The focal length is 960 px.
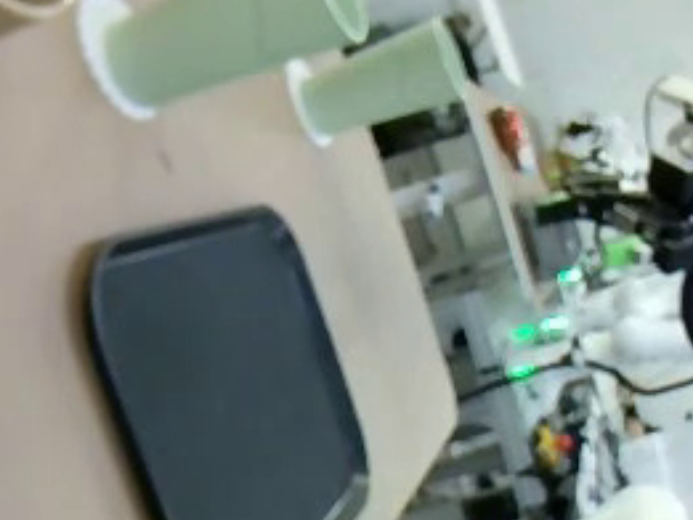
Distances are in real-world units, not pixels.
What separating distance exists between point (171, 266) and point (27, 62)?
0.166 m

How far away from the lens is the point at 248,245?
2.457 feet

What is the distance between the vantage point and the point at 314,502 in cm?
71.5

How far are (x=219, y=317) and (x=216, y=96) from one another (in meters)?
0.212

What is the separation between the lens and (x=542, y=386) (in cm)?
257.5

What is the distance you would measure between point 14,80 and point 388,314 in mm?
607

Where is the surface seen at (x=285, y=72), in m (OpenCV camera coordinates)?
(-0.063, -0.193, 0.980)

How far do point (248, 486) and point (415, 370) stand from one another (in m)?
0.480

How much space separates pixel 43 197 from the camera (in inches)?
20.31

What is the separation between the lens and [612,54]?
4.717 m

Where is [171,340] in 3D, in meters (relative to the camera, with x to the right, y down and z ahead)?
(-0.110, 0.049, 0.597)

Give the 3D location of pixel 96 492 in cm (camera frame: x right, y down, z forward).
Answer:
(-13.0, 11.7, 47.7)

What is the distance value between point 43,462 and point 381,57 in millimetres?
627

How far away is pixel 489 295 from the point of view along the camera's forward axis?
2654 mm

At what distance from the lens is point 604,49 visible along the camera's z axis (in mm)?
4723

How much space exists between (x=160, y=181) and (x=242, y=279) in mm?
112

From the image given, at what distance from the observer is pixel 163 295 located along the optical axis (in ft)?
1.989

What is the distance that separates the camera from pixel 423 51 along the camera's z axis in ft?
3.084
